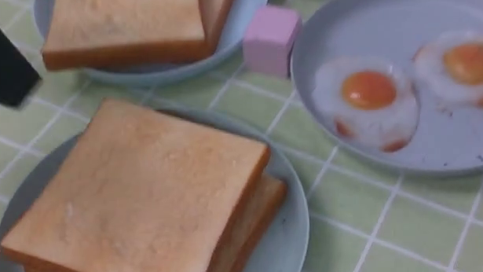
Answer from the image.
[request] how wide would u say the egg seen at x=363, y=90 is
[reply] Just about 7 centimetres.
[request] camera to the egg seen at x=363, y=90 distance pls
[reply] Around 50 centimetres.
